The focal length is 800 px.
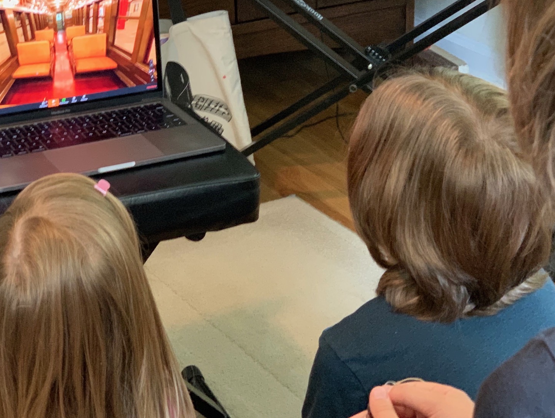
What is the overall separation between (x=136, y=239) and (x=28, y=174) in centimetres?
25

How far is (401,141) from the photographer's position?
0.93m

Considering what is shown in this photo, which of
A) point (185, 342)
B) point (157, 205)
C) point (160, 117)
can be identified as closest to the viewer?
point (157, 205)

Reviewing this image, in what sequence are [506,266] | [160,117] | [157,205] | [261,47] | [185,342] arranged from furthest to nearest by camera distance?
[261,47]
[185,342]
[160,117]
[157,205]
[506,266]

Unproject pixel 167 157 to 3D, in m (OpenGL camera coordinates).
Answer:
(-0.16, 0.08, -1.19)

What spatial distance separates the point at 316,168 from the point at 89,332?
1582 mm

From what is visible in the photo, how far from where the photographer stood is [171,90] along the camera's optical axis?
204 cm

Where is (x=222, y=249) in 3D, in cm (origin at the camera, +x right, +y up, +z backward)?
(-14, -10, -200)

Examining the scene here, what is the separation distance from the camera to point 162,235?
1163mm

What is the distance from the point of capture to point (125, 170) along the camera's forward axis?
1.17m

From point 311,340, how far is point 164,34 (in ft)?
2.78

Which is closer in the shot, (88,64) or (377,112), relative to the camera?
(377,112)

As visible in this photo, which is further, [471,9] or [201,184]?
[471,9]

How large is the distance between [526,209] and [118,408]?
51 cm

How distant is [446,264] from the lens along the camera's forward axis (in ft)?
3.05

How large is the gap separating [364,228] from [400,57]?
3.07 ft

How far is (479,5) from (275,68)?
1.43 m

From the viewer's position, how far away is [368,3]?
9.13ft

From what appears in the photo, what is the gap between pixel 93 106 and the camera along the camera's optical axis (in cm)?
134

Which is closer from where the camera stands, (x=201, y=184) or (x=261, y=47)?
(x=201, y=184)

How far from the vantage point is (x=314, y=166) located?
2413 millimetres

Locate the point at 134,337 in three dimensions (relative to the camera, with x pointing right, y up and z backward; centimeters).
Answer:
(-16, -14, -91)

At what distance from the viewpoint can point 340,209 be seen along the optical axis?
7.19 feet
